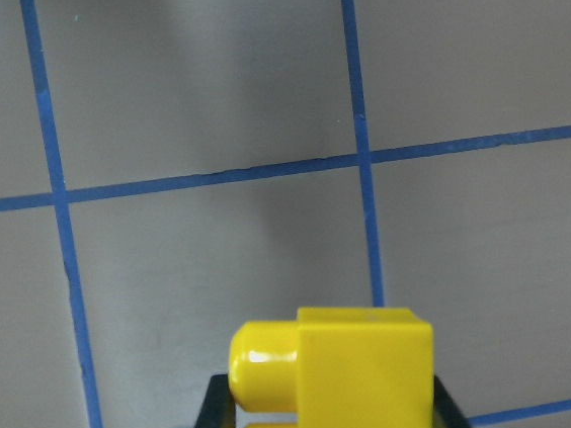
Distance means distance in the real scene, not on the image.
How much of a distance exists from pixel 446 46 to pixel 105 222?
0.303 metres

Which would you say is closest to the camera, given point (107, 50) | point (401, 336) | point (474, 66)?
point (401, 336)

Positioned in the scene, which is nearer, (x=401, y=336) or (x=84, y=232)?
(x=401, y=336)

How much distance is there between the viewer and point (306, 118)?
0.372 meters

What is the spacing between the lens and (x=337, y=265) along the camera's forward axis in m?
0.381

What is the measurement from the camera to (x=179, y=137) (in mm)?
365

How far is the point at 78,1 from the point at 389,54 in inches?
9.38

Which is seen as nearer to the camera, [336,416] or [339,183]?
[336,416]

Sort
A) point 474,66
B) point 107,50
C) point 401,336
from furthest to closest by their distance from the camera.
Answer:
point 474,66, point 107,50, point 401,336

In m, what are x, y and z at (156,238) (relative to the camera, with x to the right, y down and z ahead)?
(-0.101, 0.019, 0.368)

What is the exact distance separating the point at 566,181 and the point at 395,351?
13.56 inches

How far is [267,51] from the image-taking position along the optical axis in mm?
367

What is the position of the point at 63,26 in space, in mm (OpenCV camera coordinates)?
(-164, -139, 353)

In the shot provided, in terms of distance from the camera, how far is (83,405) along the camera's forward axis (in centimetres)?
37.2

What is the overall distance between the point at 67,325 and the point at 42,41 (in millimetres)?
215

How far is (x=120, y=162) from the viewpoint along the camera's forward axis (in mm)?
363

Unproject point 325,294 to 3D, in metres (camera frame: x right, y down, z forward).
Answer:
(0.033, 0.066, 0.382)

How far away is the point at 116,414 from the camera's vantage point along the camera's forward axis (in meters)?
0.374

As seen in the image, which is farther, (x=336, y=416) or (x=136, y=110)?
(x=136, y=110)

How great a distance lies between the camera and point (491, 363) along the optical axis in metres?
0.398

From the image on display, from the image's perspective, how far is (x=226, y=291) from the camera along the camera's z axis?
0.375 meters

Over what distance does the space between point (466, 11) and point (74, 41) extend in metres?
0.304

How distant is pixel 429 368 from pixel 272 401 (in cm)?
4.5
